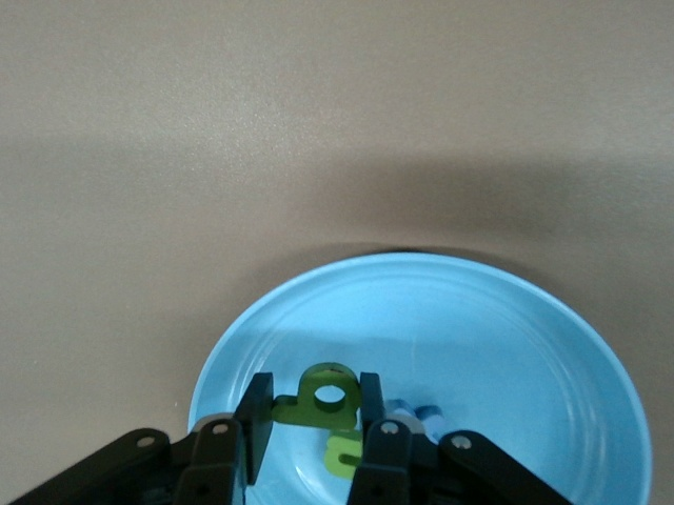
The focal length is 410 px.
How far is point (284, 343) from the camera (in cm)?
19.5
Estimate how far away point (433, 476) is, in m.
0.105
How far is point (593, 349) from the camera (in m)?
0.159
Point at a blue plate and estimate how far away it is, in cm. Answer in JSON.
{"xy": [461, 337], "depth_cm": 18.6}
